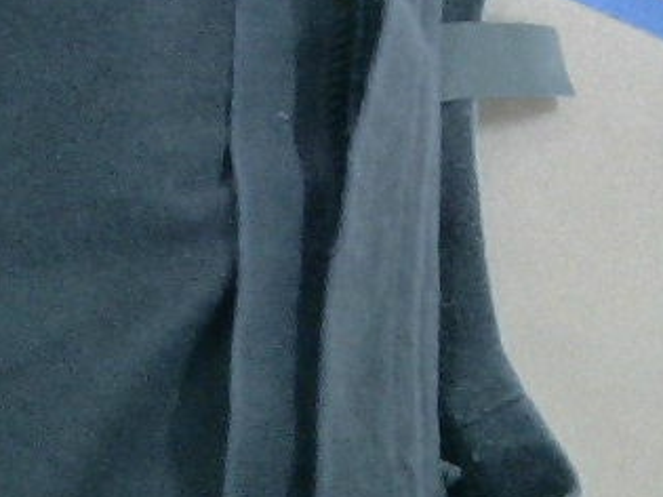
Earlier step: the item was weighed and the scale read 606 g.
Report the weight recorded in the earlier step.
606 g

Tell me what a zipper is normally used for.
Fastening and opening fabric edges

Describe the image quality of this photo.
The photo is grainy and somewhat blurry.

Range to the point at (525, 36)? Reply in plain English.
The depth is 0.210 m.

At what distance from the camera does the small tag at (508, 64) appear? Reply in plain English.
Close to 0.207 m.

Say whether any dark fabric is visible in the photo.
Yes, it is

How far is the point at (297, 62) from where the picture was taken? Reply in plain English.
0.183 m or so.

